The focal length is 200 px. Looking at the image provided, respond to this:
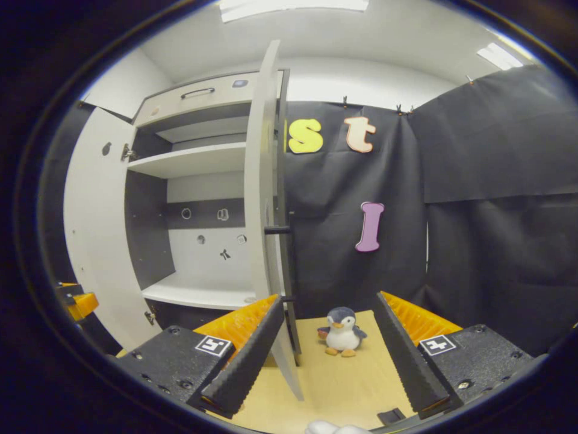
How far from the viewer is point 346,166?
1.00 metres

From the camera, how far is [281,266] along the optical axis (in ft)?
1.52

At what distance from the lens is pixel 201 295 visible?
1.754ft

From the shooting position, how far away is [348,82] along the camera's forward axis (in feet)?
3.30

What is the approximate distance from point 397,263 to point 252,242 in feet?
3.56

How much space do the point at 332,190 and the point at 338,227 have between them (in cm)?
22.9

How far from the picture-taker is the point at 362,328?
0.76 meters

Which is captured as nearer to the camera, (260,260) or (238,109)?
(260,260)

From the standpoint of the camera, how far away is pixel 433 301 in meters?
0.88

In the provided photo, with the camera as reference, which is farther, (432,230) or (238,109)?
(432,230)

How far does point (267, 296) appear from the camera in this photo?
19.1 centimetres

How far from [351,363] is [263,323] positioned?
2.464 feet

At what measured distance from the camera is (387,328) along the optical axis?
0.09 m

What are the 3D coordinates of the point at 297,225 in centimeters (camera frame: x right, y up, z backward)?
(4.6, -5.3, -102.6)

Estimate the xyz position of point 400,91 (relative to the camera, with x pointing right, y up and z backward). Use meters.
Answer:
(0.767, 1.092, -0.973)

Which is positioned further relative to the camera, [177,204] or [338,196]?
[338,196]

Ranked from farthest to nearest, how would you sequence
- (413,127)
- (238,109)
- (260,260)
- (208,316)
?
(413,127) → (208,316) → (238,109) → (260,260)

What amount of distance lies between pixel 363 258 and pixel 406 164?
0.69 meters

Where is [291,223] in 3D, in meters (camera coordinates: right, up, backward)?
(0.010, -0.038, -1.023)

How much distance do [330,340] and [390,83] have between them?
1878 millimetres

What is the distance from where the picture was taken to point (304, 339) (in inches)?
28.73

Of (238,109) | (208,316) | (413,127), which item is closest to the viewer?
(238,109)

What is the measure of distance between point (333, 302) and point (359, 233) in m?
0.50
